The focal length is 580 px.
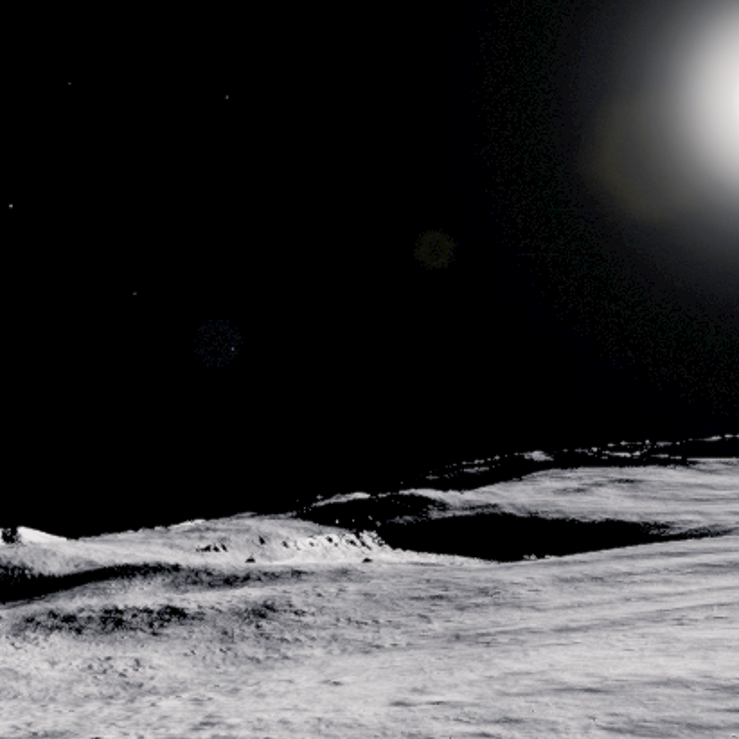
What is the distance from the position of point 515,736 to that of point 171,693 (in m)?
21.8

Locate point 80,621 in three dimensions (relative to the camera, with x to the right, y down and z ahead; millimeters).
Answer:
(-26789, 22803, 55091)

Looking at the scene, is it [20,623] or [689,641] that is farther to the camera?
[20,623]

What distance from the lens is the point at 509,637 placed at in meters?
28.0

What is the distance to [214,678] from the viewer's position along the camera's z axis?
101ft

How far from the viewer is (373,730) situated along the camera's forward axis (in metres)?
11.7

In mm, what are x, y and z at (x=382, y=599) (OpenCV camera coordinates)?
(813, 20032, 54325)

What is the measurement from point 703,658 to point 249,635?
35.4 metres

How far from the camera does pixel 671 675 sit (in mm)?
13888

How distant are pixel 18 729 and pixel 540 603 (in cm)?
3507

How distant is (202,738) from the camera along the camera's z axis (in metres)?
12.6

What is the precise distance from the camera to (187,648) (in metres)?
41.9

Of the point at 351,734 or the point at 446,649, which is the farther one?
the point at 446,649

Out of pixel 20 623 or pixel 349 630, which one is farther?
pixel 20 623

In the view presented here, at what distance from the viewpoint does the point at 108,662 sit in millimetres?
39157

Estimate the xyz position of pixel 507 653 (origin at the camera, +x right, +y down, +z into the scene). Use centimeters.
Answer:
(475, 986, 2217)

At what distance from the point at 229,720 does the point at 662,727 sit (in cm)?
1003

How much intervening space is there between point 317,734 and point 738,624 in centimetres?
1572

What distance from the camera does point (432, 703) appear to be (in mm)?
14073

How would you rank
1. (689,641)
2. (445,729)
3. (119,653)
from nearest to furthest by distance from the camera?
(445,729), (689,641), (119,653)

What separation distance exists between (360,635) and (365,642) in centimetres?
317

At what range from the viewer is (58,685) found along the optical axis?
32.4m

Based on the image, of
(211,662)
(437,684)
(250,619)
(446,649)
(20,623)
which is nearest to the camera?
(437,684)
